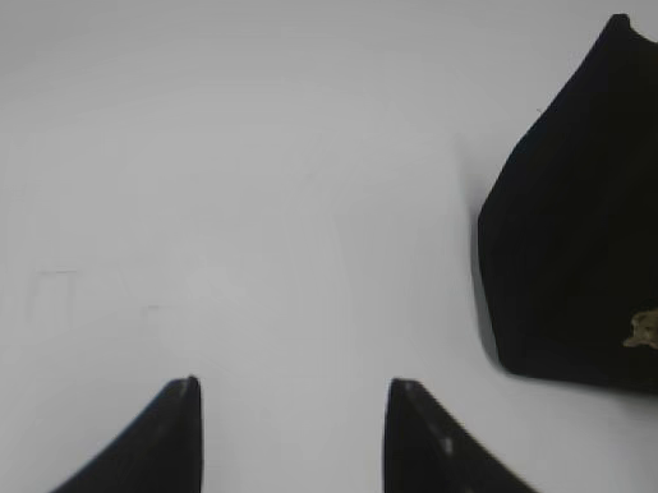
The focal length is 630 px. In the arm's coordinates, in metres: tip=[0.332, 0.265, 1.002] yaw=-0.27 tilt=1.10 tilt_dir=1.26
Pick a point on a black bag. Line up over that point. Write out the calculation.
Black bag: pixel (583, 225)
Going straight down, the gripper lands: below the picture
Error right in the picture: about 0.175 m
Error up in the picture: about 0.197 m
Picture right, in the arm's axes = (cos(yaw), sin(yaw)) = (cos(-0.27), sin(-0.27)) = (0.964, -0.267)
Picture up, in the arm's axes = (-sin(yaw), cos(yaw)) = (0.267, 0.964)
Move = error right * picture right + error up * picture up = 0.175 * (0.964, -0.267) + 0.197 * (0.267, 0.964) = (0.221, 0.143) m
Target = tip + move = (0.332, 0.265) + (0.221, 0.143) = (0.553, 0.408) m
Length of the move = sqrt(0.221^2 + 0.143^2) = 0.263 m
Lined up before the move (within 0.02 m)? 0.263 >= 0.02, so no
